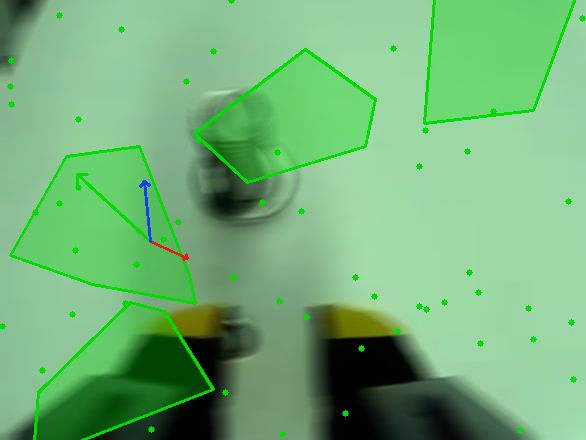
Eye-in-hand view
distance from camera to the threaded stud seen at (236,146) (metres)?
0.084 m
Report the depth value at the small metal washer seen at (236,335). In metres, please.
0.132 m
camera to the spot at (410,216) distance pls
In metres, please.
0.151 m
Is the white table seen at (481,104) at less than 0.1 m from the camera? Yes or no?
no
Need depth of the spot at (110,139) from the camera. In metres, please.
0.146 m
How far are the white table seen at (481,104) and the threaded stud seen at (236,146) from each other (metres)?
0.171 m
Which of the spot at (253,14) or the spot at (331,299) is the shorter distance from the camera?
the spot at (331,299)
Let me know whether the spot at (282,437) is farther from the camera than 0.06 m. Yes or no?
yes
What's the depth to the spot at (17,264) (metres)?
0.126 m
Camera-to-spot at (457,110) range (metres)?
0.169 m
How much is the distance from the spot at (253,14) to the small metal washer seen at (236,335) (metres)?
0.185 m
